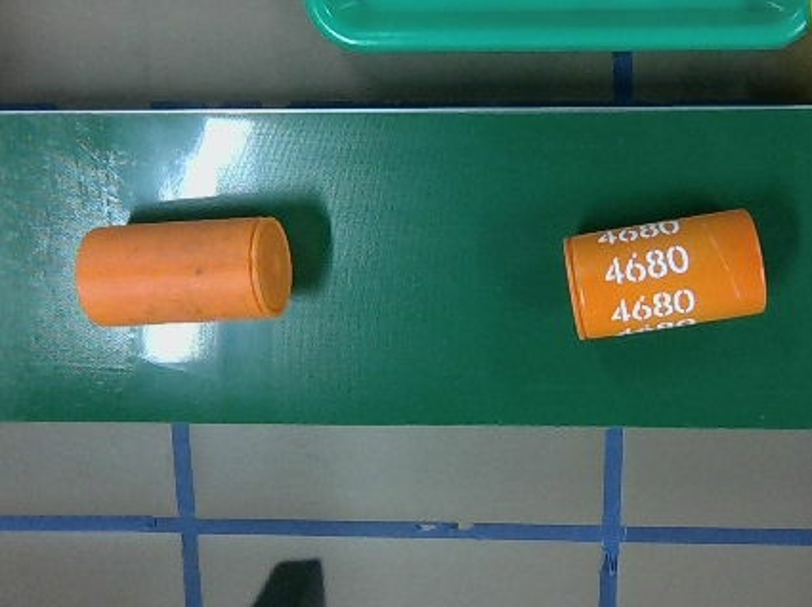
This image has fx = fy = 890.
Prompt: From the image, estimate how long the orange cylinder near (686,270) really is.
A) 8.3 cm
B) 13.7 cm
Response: A

